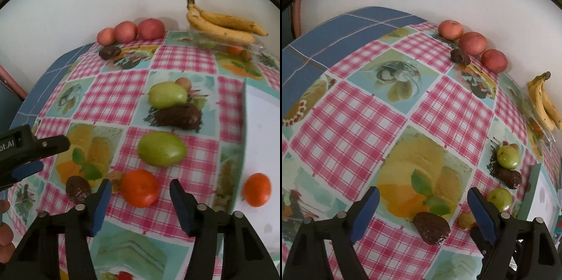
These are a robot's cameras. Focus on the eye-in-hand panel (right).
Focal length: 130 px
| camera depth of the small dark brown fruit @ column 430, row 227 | 11.6 centimeters. |
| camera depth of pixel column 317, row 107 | 13.8 centimeters. |
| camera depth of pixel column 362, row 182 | 13.2 centimeters. |
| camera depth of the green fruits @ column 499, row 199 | 15.0 centimeters. |
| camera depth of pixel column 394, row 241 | 11.8 centimeters. |
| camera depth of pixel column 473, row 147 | 19.6 centimeters. |
